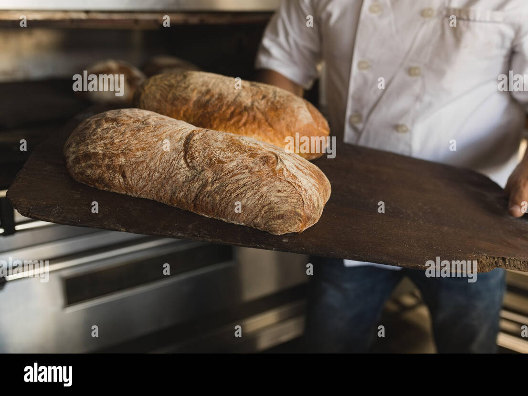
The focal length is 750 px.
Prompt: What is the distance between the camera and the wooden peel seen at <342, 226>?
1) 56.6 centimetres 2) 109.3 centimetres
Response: 2)

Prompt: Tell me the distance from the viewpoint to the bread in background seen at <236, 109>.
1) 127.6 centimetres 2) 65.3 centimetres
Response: 1)

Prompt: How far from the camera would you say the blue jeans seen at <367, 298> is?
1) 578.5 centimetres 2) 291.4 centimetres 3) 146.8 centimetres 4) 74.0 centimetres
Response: 3)

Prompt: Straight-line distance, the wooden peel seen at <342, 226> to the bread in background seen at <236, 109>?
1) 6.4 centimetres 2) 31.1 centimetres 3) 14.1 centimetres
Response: 2)

